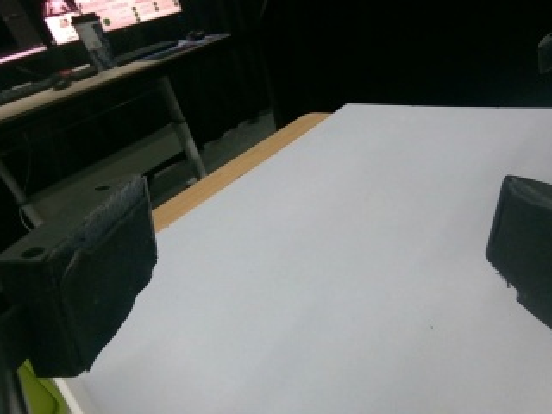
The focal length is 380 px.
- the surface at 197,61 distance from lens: 127.2 cm
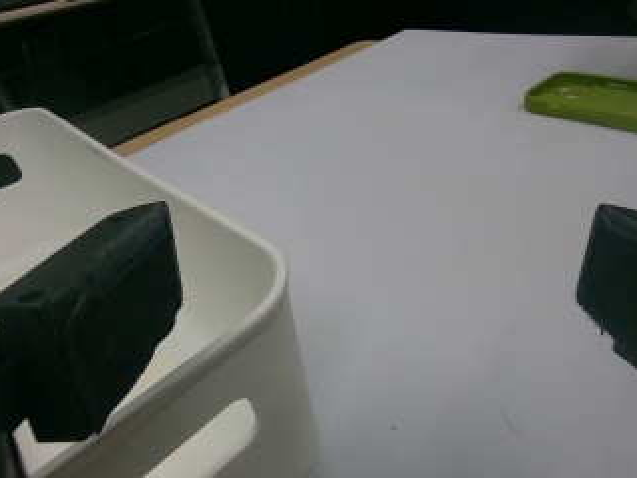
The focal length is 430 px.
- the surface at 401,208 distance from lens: 29.7 cm
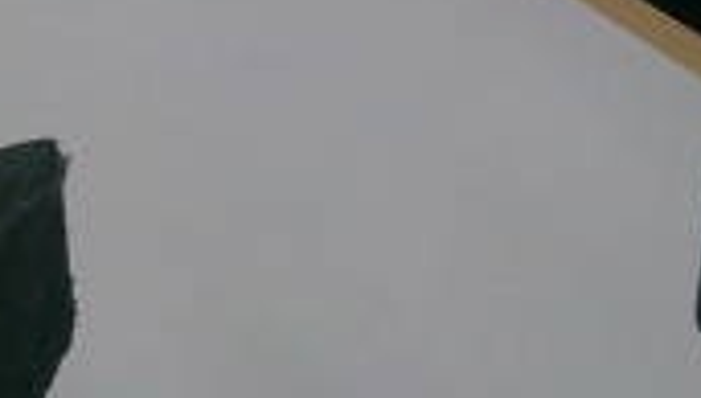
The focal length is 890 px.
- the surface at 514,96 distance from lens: 35.8 cm
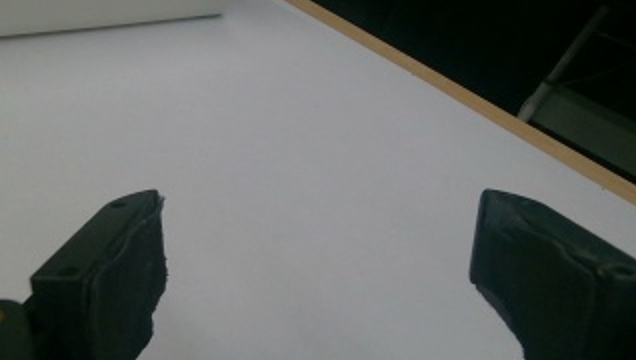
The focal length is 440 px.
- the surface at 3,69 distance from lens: 26.3 cm
